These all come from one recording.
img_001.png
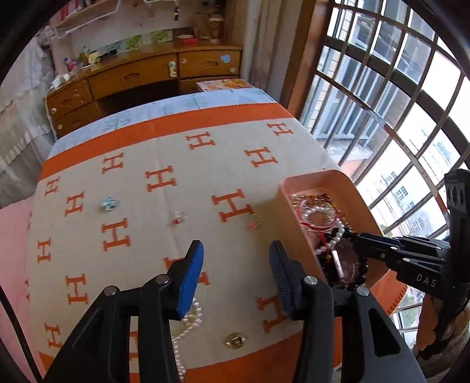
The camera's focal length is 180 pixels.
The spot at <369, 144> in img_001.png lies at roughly 64.3 cm from the camera.
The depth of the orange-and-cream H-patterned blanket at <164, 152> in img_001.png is 29.7 cm.
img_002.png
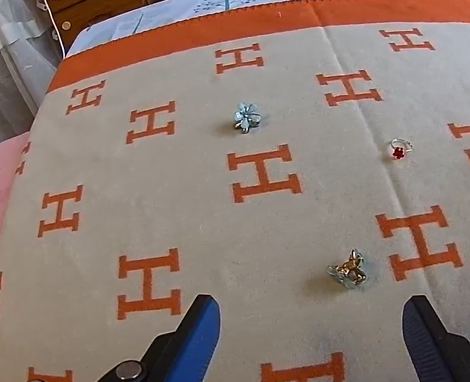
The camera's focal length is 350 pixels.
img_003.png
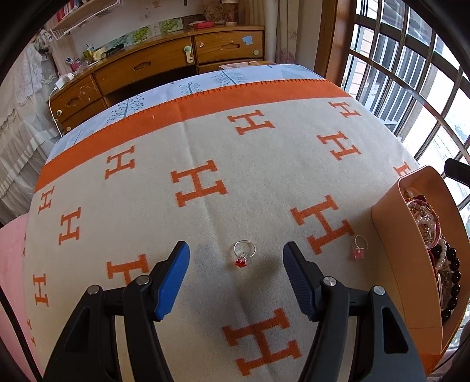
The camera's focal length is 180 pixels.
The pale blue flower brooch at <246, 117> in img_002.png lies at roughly 26.5 cm from the camera.
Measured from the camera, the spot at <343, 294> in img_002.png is 18.5 cm away.
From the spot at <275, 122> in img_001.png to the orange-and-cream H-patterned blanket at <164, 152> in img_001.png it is 24.8 cm.
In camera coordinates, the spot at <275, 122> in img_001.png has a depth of 37.6 cm.
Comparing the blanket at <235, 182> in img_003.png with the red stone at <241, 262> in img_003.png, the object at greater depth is the blanket.
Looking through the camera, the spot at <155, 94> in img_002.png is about 32.7 cm away.
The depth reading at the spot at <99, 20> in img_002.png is 98.7 cm.
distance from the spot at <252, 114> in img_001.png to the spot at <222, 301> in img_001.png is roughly 38.0 cm
